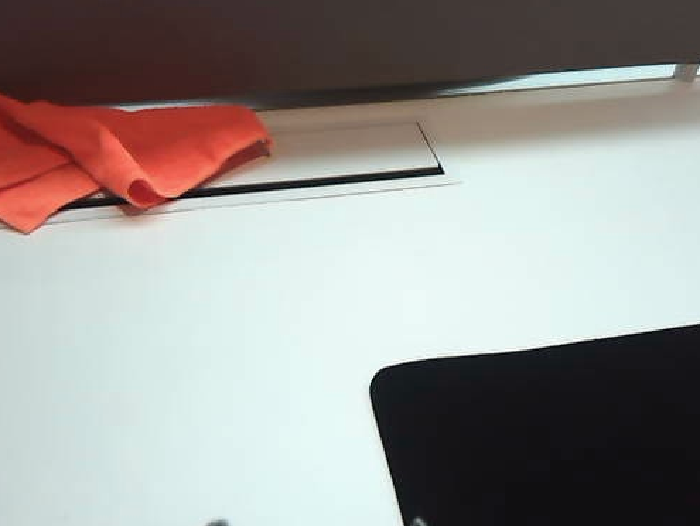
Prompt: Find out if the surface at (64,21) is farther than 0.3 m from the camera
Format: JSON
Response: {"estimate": true}

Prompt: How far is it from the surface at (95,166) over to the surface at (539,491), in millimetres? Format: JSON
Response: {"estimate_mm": 409}

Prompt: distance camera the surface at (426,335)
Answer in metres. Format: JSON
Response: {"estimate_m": 0.410}

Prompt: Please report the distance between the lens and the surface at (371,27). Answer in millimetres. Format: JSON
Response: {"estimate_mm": 590}

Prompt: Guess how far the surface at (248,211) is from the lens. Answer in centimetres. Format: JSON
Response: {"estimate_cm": 51.6}

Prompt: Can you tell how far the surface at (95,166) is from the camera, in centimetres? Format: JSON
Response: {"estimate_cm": 52.4}

